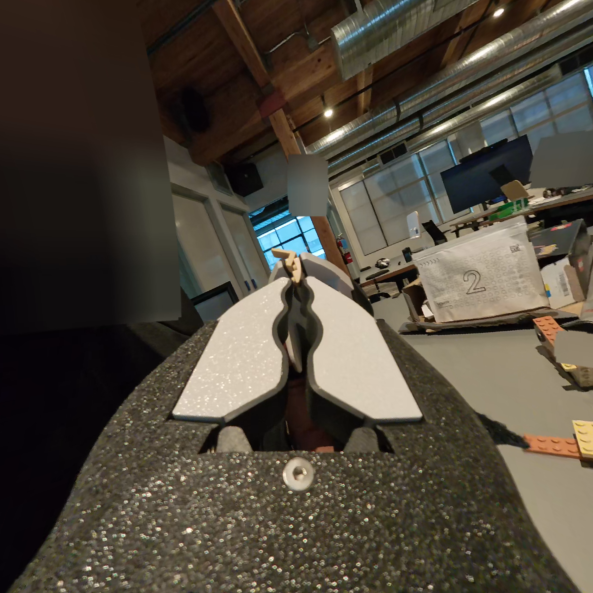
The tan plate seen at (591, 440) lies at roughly 171mm from the camera.
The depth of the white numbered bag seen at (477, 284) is 428mm.
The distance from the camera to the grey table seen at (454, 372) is 325mm.
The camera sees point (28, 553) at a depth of 141mm.
